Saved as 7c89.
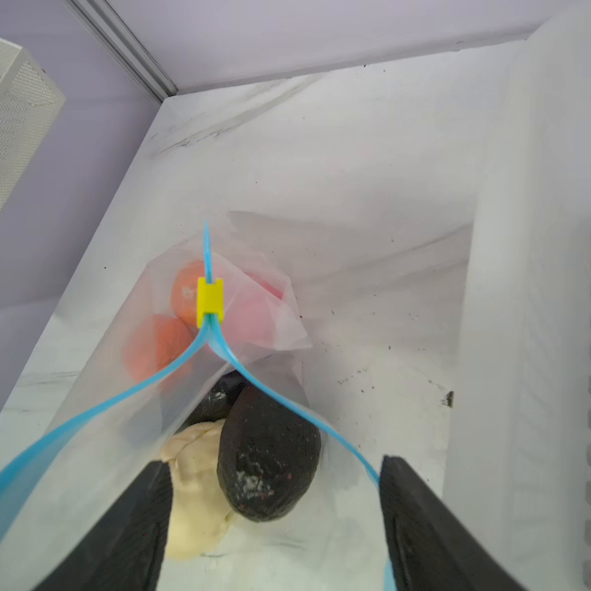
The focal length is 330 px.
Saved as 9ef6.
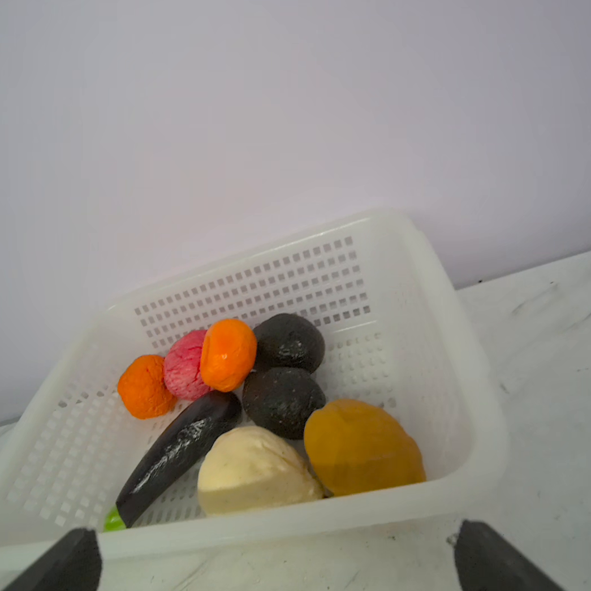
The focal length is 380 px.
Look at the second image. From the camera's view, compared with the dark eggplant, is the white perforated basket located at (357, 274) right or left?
right
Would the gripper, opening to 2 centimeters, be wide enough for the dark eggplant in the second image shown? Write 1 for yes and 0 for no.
0
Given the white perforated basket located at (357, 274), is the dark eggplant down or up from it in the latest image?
down
